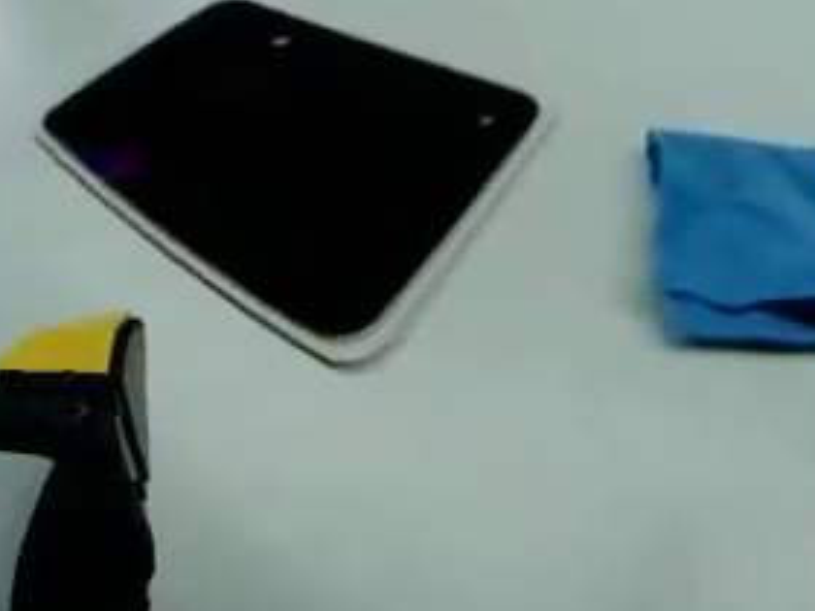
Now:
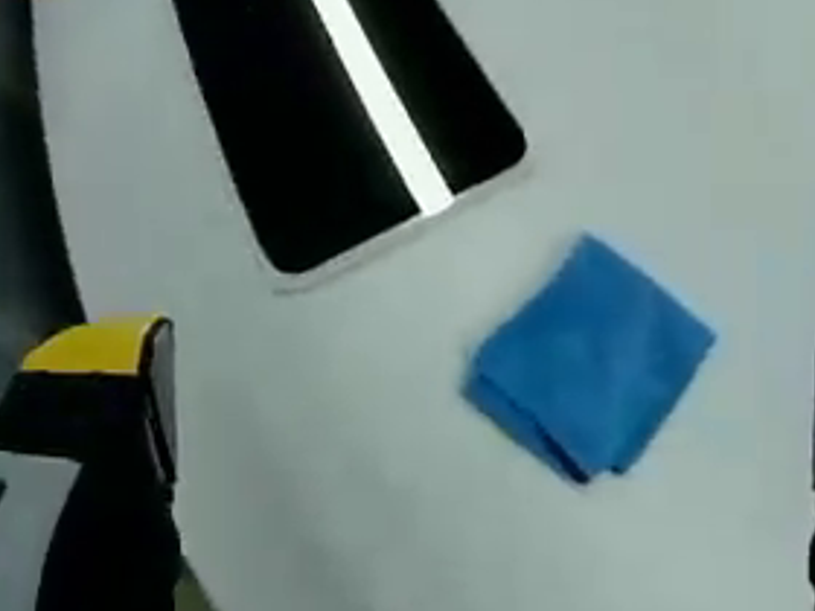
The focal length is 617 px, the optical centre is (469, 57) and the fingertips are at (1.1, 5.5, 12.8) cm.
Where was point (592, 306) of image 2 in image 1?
[713, 177]
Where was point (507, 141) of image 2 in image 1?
[517, 108]
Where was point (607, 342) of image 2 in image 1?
[753, 198]
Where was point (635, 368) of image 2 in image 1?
[800, 202]
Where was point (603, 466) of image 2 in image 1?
out of view
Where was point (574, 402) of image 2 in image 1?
[781, 252]
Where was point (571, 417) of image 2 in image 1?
[794, 268]
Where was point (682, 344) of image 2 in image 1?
[814, 171]
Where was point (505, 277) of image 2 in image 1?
[610, 210]
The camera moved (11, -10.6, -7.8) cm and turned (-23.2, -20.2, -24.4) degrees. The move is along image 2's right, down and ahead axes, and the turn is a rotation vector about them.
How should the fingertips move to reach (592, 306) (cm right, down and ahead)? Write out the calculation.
Match in image 1: (713, 177)
Lens distortion: significant, but it mostly cancels in the depth
Corrected for the turn = (713, 177) rotated by (23.2, 20.2, 24.4) degrees = (963, 88)
Shift in x = 963 − 592 = 371 px
Pixels from centre = 963 − 469 = 494 px
Depth = (focal length × move right − pixels from centre × move ahead) ÷ shift = (617 × 11 − 494 × (-7.8)) ÷ 371 = (6787 − (-3853.2)) ÷ 371 = 10640.2 ÷ 371 = 28.7 cm
Right of the camera ≈ 6.1 cm
Down from the camera ≈ 12.5 cm
Offset = (right, down, depth) − fingertips = (6.1, 12.5, 28.7) − (1.1, 5.5, 12.8) = (5.0, 7.0, 15.9) cm
Between the fingers? no
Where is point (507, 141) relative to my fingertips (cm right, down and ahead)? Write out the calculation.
Match in image 1: (517, 108)
Lens distortion: small
Corrected for the turn = (517, 108) rotated by (23.2, 20.2, 24.4) degrees = (783, -81)
Shift in x = 783 − 507 = 276 px
Pixels from centre = 783 − 469 = 314 px
Depth = (focal length × move right − pixels from centre × move ahead) ÷ shift = (617 × 11 − 314 × (-7.8)) ÷ 276 = (6787 − (-2449.2)) ÷ 276 = 9236.2 ÷ 276 = 33.5 cm
Right of the camera = (x − centre x) × depth ÷ focal length = (507 − 469) × 33.5 ÷ 617 = 2.1 cm
Down from the camera = (y − centre y) × depth ÷ focal length = (141 − 57) × 33.5 ÷ 617 = 4.6 cm
Offset = (right, down, depth) − fingertips = (2.1, 4.6, 33.5) − (1.1, 5.5, 12.8) = (1.0, -0.9, 20.7) cm
Between the fingers? no
